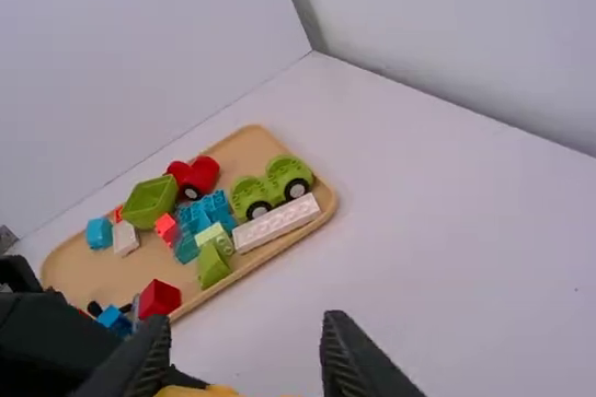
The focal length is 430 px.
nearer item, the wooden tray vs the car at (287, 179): car
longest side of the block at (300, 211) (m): 0.10
